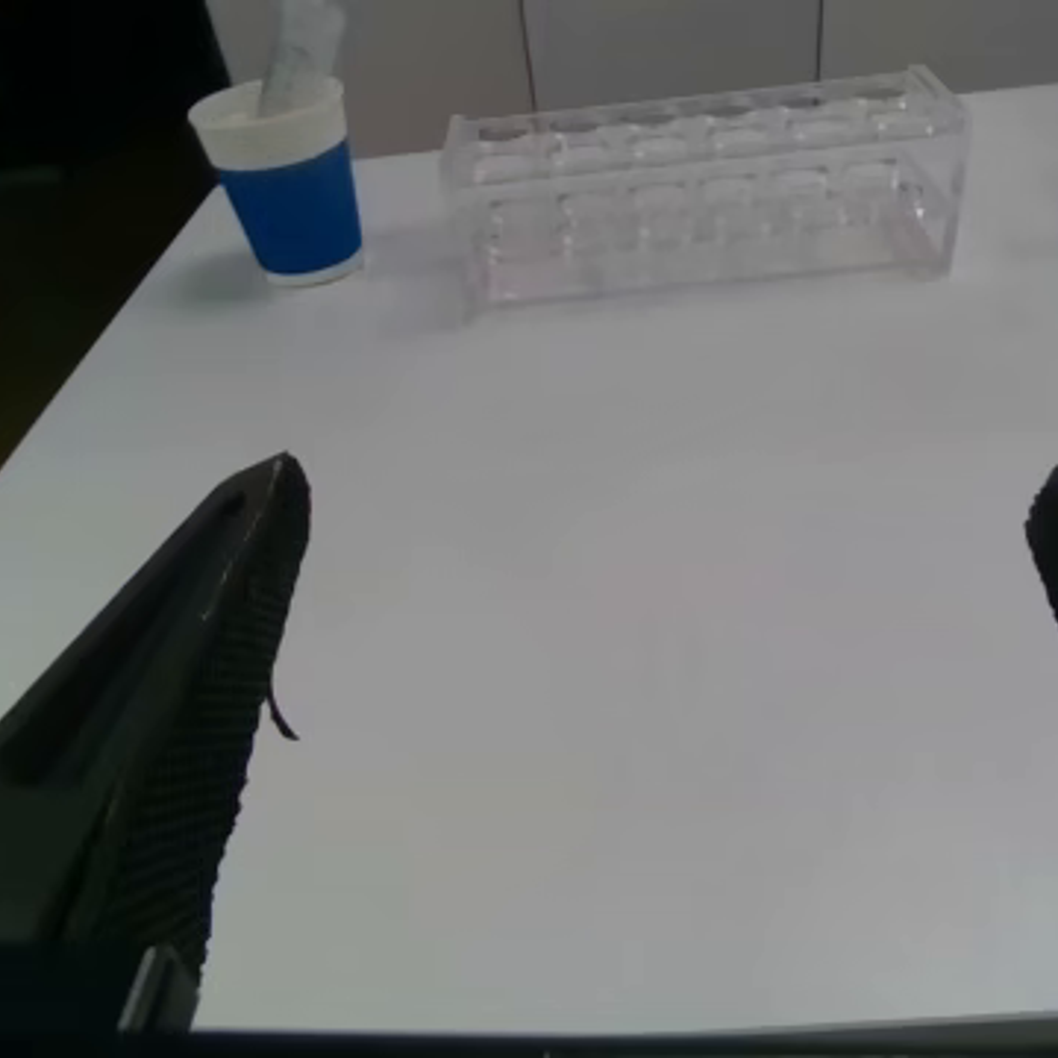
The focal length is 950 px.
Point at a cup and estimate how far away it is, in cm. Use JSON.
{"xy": [280, 157], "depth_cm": 46.7}
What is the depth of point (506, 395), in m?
0.415
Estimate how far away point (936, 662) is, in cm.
28.2
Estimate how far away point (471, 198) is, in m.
0.439
